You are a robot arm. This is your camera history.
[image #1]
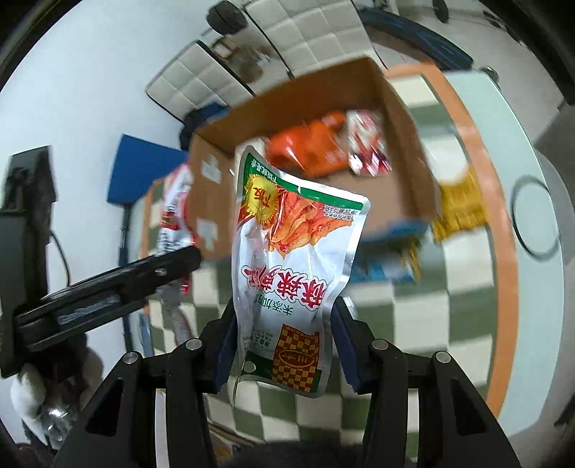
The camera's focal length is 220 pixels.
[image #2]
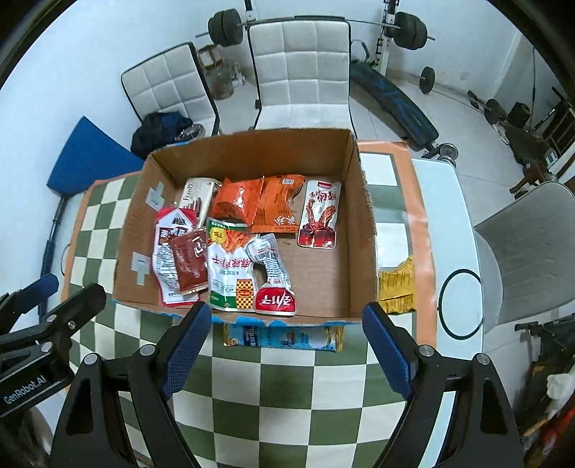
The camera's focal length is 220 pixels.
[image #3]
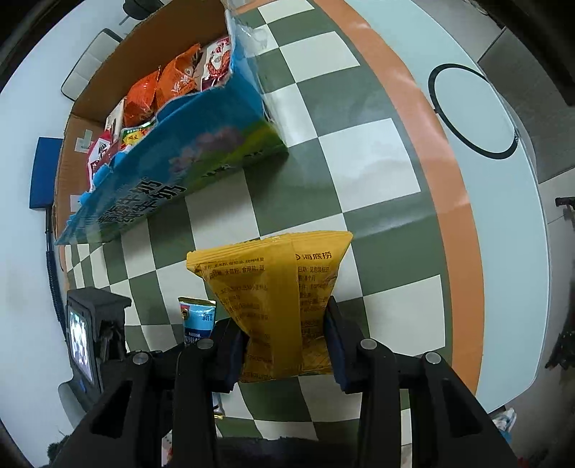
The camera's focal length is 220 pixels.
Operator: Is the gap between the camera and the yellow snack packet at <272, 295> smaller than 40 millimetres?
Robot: No
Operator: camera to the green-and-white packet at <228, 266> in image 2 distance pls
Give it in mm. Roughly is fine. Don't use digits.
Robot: Three hundred thirty-three millimetres
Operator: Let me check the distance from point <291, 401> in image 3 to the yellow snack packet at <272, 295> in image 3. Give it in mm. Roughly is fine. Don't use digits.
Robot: Two hundred two millimetres
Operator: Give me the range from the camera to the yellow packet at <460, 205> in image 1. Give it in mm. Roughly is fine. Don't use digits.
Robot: Two hundred twelve millimetres
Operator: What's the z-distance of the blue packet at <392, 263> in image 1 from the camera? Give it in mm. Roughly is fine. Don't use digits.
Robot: Two hundred sixty-two millimetres
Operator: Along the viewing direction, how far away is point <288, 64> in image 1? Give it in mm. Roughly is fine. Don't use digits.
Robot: Seven hundred forty-five millimetres
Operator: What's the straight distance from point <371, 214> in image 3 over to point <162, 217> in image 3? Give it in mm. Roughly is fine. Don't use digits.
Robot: Two hundred thirty-eight millimetres
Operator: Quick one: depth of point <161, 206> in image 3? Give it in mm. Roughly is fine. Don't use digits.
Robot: Two hundred thirty-three millimetres
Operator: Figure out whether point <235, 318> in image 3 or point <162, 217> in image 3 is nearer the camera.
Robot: Point <235, 318> in image 3
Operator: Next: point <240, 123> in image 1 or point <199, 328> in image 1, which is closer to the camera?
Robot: Point <240, 123> in image 1
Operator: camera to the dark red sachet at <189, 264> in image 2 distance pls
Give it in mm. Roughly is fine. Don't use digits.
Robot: Three hundred eight millimetres
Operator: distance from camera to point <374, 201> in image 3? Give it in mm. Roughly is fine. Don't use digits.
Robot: One hundred seventy-seven millimetres
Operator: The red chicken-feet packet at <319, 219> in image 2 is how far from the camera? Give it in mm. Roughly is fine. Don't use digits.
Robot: Three hundred thirty-seven millimetres
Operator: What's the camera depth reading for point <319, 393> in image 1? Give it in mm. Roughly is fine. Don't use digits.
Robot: One hundred fourteen millimetres
